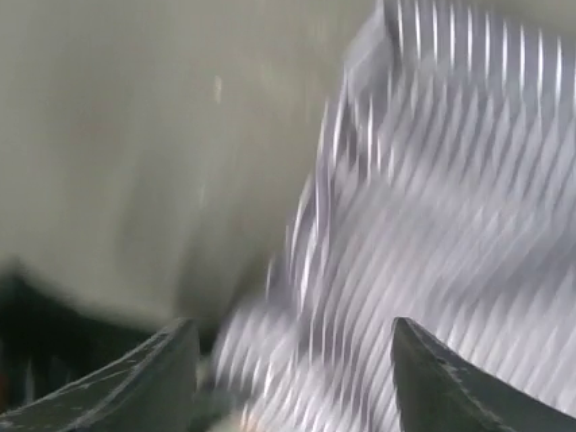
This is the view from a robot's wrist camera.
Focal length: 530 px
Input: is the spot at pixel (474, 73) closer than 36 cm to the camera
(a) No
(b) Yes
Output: (b) Yes
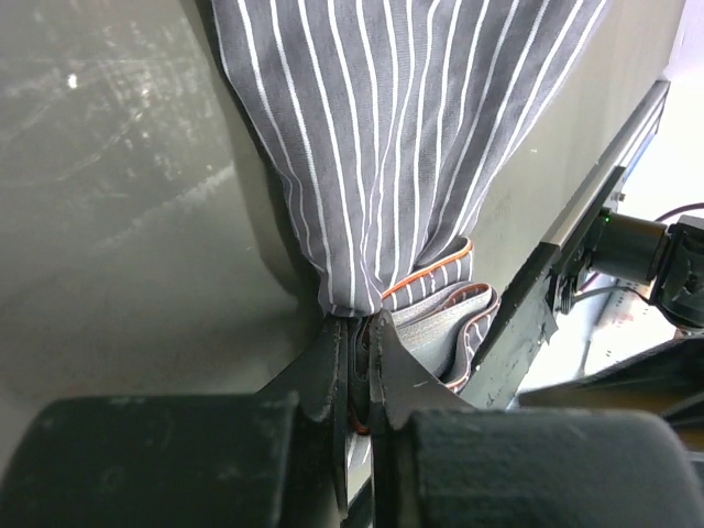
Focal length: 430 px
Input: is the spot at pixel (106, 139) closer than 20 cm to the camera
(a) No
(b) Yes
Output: (b) Yes
